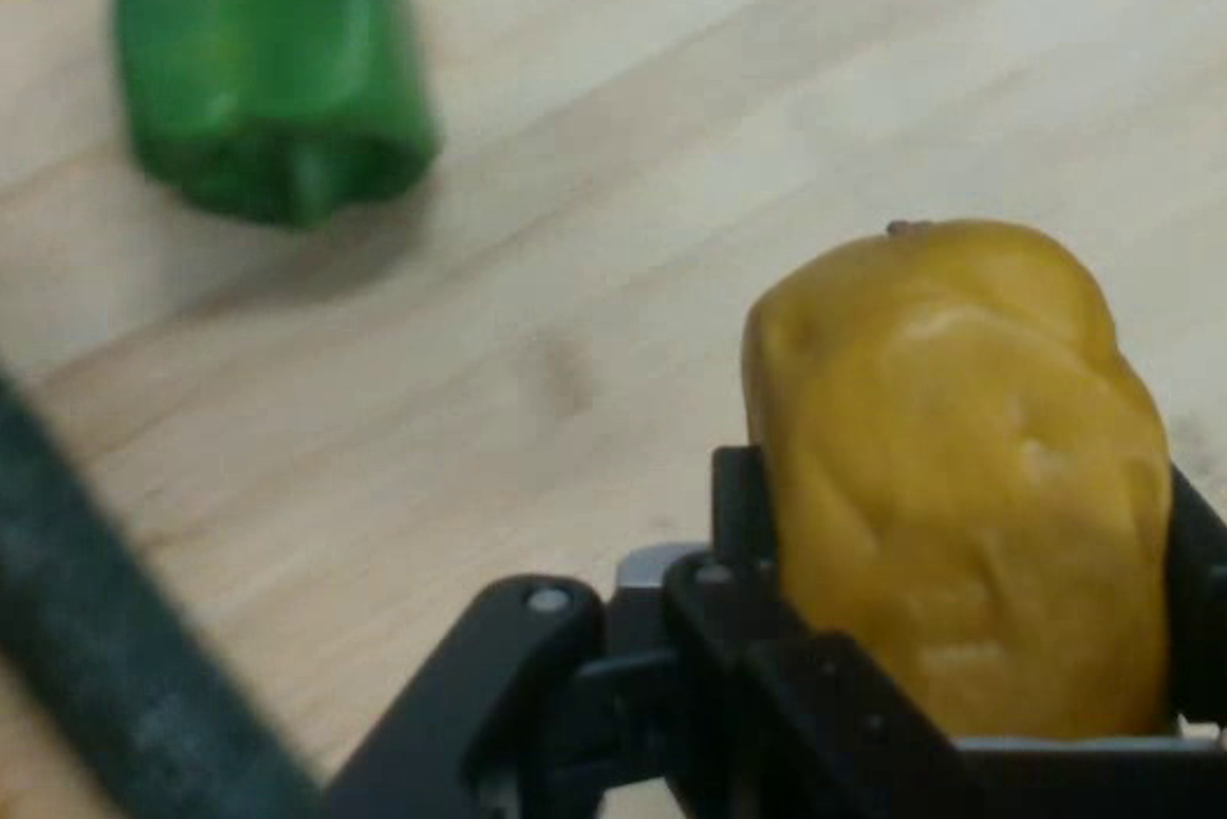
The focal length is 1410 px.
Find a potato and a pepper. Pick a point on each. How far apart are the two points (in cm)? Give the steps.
Potato: pixel (964, 479), depth ≈ 14.7 cm
Pepper: pixel (269, 24), depth ≈ 30.3 cm
Gap across the image ≈ 14.1 cm
Depth gap = 30.3 − 14.7 = 15.6 cm
Total distance = √(gap across the image² + depth gap²) = √(14.1² + 15.6²) = 21.0 cm
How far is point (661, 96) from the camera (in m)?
0.362
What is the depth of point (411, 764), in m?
0.107
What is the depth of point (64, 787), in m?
0.318
